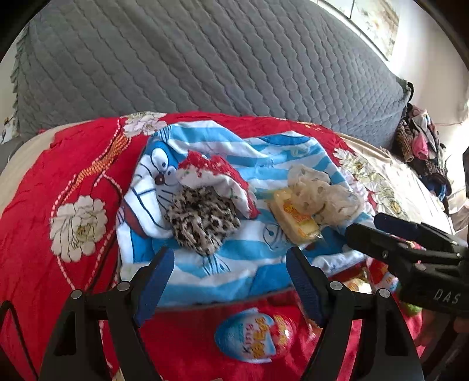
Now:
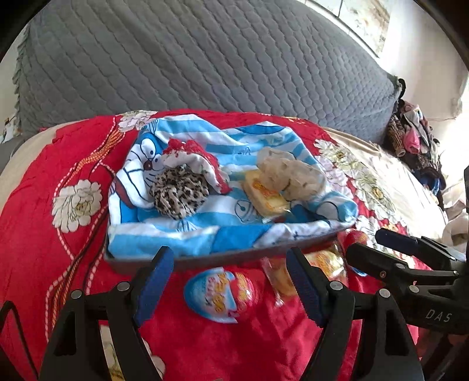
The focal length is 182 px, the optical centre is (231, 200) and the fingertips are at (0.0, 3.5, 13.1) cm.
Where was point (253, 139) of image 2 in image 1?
[276, 150]
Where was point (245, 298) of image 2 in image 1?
[285, 342]
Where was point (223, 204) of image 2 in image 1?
[251, 230]
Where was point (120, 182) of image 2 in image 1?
[129, 208]
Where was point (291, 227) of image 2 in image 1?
[329, 261]
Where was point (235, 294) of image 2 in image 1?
[275, 340]
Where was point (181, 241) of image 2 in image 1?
[215, 288]
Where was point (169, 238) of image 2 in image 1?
[201, 286]
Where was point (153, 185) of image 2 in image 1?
[169, 209]
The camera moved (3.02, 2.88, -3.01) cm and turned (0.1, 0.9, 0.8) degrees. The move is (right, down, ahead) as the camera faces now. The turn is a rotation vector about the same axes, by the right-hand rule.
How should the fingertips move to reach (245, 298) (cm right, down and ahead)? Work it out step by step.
In image 1: (285, 342)
Lens distortion: too large to triangulate
Depth ≈ 13.6 cm
Right of the camera ≈ 1.2 cm
Down from the camera ≈ 8.2 cm
From the fingertips = (right, down, depth) - fingertips = (1.2, 8.2, 13.6) - (0.0, 3.5, 13.1) = (1.2, 4.7, 0.5) cm
Between the fingers? no
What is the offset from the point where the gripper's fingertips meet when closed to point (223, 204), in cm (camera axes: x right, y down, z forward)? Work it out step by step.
In image 1: (251, 230)
Lens distortion: small
Corrected for the turn = (251, 230) rotated by (-0.1, -0.9, -0.8) degrees = (249, 230)
Parallax in x = 249 - 223 = 26 px
Pixels from centre = 249 - 231 = 18 px
Depth = (focal length × move right - pixels from centre × move ahead) / parallax = (182 × 3.02 - 18 × (-3.01)) / 26 = (549.64 - (-54.18)) / 26 = 603.82 / 26 = 23.2 cm
Right of the camera = (x - centre x) × depth / focal length = (223 - 231) × 23.2 / 182 = -1.0 cm
Down from the camera = (y - centre y) × depth / focal length = (204 - 200) × 23.2 / 182 = 0.5 cm
From the fingertips = (right, down, depth) - fingertips = (-1.0, 0.5, 23.2) - (0.0, 3.5, 13.1) = (-1.0, -3.0, 10.1) cm
Between the fingers? no
